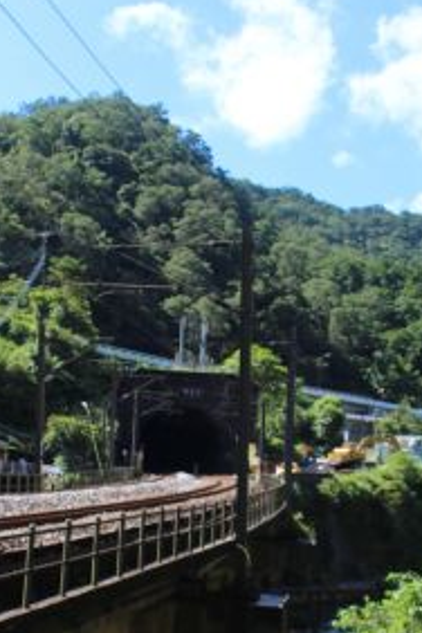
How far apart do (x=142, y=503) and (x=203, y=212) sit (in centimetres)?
4083

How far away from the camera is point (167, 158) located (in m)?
60.6

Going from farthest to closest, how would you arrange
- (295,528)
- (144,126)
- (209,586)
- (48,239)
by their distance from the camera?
(144,126), (295,528), (48,239), (209,586)

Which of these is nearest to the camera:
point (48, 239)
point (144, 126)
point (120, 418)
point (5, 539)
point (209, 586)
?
point (5, 539)

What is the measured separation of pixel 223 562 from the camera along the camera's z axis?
20990 millimetres

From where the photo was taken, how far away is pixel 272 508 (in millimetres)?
32707

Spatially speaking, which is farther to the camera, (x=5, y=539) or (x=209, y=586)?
(x=209, y=586)

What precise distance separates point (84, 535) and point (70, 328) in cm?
6014

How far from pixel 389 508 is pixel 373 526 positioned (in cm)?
170

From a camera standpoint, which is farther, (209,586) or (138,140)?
(138,140)

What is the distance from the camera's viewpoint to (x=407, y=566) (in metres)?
58.6

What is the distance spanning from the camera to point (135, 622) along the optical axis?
16.2 m

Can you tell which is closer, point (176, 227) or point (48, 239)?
point (48, 239)

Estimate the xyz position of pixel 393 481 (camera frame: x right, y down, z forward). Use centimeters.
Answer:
(1086, 980, 6352)

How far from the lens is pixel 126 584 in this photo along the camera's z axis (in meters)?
14.2

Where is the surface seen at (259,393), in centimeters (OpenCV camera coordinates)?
(244, 393, 5443)

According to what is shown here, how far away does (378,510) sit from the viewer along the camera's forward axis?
60663 millimetres

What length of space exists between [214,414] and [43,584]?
38.3 m

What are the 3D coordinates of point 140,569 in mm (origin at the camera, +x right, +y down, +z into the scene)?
(-979, 3491, 14748)

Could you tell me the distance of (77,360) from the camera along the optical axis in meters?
68.0

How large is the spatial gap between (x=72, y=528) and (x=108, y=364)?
56418 mm

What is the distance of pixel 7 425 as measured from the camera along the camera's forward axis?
61706 millimetres

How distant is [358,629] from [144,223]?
59.5 metres
